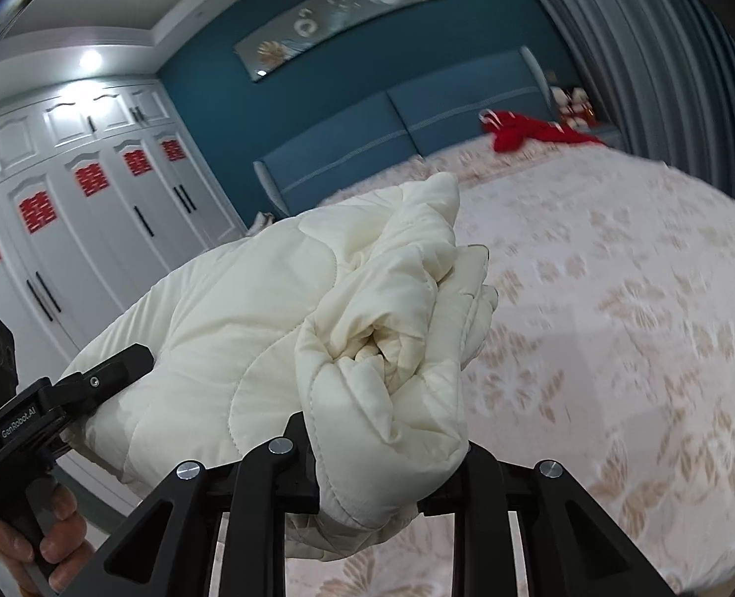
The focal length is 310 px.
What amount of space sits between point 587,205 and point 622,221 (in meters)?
0.162

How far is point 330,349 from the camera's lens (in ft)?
0.298

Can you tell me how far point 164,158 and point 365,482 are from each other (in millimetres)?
2296

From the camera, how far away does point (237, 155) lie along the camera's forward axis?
1920mm

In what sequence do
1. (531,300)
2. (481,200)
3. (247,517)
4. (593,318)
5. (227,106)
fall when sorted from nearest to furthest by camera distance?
(247,517)
(593,318)
(531,300)
(481,200)
(227,106)

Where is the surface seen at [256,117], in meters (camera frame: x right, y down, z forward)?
(-0.760, -1.257, 1.760)

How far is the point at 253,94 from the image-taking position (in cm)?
167.9

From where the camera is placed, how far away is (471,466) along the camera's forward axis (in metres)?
0.068

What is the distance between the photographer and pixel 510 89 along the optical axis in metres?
1.359

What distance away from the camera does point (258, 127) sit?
1.793m

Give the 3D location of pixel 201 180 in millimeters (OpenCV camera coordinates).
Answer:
(-1228, -888, 1923)

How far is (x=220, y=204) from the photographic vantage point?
207.1 cm

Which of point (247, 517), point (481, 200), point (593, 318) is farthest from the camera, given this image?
point (481, 200)

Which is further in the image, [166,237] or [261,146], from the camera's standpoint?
[261,146]

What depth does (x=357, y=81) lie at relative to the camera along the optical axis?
61.72 inches

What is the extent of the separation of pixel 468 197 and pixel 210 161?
1923mm

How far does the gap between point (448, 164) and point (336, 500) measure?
4.970 feet

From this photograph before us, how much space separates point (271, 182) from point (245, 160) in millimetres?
352

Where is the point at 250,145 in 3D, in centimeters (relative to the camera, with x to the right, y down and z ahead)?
(-81.8, -108.7, 186.7)

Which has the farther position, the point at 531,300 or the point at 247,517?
the point at 531,300

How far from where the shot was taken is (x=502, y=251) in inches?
27.62

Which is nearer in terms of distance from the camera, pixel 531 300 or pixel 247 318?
pixel 247 318

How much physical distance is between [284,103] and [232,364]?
210.9 centimetres
